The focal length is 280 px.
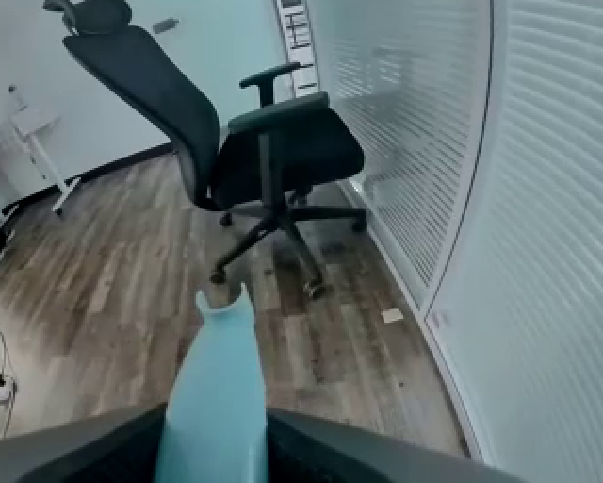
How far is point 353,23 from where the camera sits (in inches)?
35.61

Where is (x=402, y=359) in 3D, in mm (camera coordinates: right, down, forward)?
(319, 347, 836)

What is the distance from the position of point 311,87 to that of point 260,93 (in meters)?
1.796

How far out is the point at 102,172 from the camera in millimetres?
2380

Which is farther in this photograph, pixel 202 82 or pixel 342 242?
pixel 202 82

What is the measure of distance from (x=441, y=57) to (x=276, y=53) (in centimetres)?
201.5

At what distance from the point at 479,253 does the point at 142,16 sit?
258.4 centimetres

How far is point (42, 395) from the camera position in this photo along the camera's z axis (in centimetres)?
70.8

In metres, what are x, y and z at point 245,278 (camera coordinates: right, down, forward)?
(-0.227, 0.152, 1.152)

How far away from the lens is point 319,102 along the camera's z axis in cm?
64.6

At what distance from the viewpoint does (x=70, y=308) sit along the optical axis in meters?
1.071

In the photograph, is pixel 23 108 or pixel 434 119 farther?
pixel 23 108

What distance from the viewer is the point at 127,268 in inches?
49.91

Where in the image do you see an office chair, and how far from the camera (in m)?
[245, 144], 1.035 m

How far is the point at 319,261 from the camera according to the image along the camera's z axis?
1.184 m

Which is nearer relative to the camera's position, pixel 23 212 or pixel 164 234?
pixel 164 234

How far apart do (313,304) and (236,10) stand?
2251 millimetres

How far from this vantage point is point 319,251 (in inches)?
48.46

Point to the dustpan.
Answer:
(210, 438)
